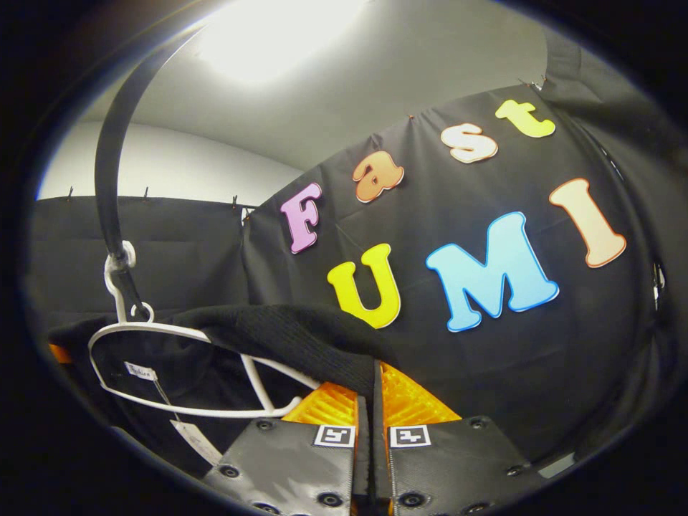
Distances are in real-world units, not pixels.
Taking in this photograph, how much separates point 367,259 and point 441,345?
48.0 cm

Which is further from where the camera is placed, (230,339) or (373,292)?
(373,292)

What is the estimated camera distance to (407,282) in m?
0.804

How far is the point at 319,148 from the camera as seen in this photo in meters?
2.882

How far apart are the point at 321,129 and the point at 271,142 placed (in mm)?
650

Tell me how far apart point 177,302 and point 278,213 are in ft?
2.667

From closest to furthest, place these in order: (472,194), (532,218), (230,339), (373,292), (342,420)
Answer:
(342,420) < (230,339) < (532,218) < (472,194) < (373,292)

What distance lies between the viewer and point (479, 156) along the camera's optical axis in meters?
0.659

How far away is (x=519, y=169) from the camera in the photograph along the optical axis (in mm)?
557

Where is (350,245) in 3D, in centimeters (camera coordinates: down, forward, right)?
(-6.2, 99.4, 2.9)

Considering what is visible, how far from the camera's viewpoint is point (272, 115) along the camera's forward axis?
1965mm

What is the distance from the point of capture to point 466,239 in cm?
67.3

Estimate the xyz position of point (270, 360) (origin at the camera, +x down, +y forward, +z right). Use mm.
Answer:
(71, 125, -47)

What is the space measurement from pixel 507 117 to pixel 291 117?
229.6cm

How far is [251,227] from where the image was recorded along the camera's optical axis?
145.3 cm

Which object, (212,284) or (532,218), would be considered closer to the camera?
(532,218)

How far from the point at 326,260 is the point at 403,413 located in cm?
101.2

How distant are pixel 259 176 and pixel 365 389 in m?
2.908

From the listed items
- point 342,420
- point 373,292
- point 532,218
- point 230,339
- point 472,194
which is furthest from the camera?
point 373,292

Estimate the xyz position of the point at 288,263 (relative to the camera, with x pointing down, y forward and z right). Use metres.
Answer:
(0.032, 1.217, -0.301)

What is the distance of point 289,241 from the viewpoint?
123.4 cm

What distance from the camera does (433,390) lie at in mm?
640

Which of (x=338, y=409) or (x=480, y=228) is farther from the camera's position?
(x=480, y=228)
